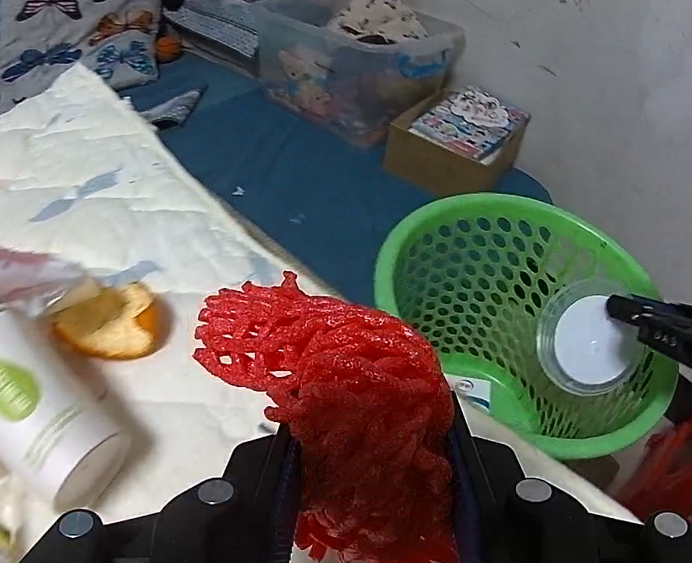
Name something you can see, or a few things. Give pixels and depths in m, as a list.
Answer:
- quilted cream bedspread (81, 196): 0.339 m
- white paper cup (28, 401): 0.158 m

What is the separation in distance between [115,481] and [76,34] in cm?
141.2

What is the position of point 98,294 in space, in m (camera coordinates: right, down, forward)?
(-0.143, 0.007, 0.245)

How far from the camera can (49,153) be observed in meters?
0.37

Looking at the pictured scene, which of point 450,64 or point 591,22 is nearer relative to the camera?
point 591,22

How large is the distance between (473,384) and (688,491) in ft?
1.61

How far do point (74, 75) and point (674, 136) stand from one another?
3.225ft

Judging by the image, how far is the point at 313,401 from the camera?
0.10m

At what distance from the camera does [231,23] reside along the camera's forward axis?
3.845 feet

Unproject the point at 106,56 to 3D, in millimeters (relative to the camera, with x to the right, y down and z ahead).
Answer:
(-707, -656, 1133)

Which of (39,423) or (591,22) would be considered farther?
(591,22)

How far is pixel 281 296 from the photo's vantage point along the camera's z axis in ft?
0.47

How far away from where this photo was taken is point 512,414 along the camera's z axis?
0.53m

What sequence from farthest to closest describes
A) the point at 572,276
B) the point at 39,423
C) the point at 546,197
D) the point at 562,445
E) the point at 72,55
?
the point at 72,55 > the point at 546,197 > the point at 572,276 > the point at 562,445 > the point at 39,423

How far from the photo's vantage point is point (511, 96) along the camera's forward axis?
3.071 feet

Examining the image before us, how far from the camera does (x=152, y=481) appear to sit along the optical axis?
0.20 meters

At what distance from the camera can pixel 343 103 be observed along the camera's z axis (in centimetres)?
93.4

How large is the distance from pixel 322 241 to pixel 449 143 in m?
0.34
